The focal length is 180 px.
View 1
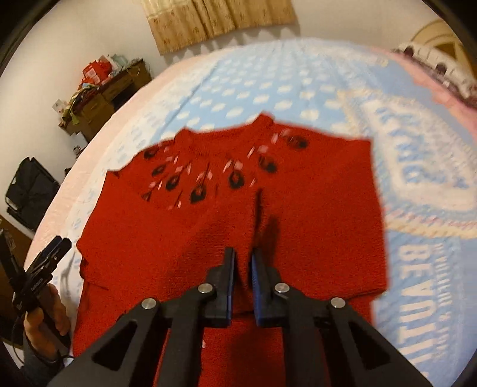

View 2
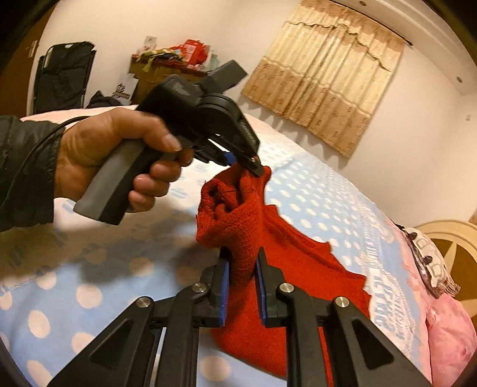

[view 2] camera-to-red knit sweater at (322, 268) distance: 11.4 inches.
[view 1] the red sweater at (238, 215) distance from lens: 6.1 inches.
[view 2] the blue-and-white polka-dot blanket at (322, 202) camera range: 22.0 inches.
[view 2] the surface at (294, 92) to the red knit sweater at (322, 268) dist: 80.4 inches.
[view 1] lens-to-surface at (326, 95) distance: 10.6 inches.
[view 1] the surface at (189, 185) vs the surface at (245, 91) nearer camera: The surface at (189, 185).
